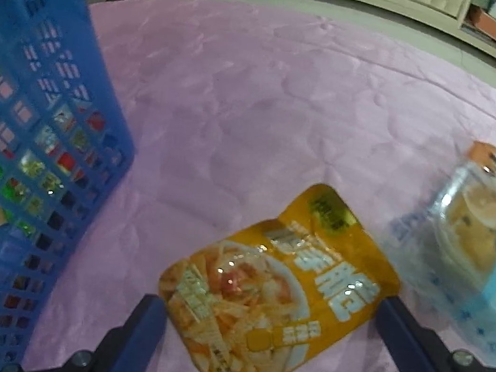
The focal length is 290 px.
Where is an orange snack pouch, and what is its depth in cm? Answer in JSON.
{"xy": [270, 291], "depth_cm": 10.7}
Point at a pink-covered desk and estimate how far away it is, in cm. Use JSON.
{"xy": [270, 87], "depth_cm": 16.2}
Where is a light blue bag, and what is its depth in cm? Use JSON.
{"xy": [491, 246], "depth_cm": 8.1}
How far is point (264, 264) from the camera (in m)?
0.112
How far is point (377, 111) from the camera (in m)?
0.153
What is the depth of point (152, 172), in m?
0.139
